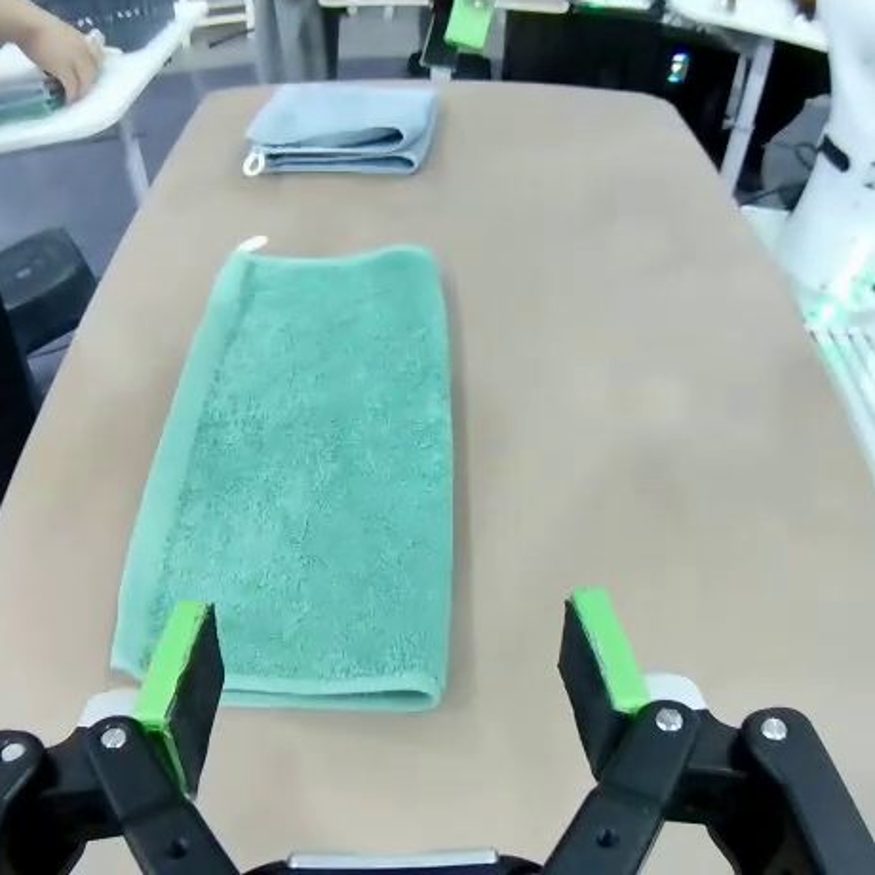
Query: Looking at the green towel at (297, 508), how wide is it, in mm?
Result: 185 mm.
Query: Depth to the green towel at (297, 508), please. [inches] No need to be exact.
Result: 16 in.
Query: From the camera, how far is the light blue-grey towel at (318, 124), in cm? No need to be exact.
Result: 67 cm.
